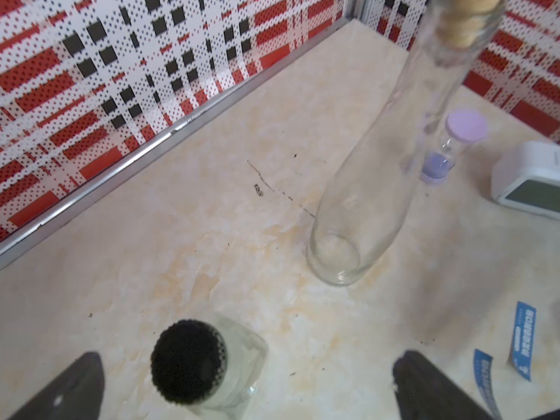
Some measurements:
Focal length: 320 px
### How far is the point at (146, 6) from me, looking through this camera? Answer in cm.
It's roughly 37.4cm from the lens.

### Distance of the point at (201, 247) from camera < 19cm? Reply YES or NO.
NO

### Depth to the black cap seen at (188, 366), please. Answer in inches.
It's roughly 4.8in from the lens.

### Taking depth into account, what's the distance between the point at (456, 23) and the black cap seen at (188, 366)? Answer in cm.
16.6cm

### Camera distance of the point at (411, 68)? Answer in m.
Looks like 0.160m.

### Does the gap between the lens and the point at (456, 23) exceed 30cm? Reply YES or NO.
NO

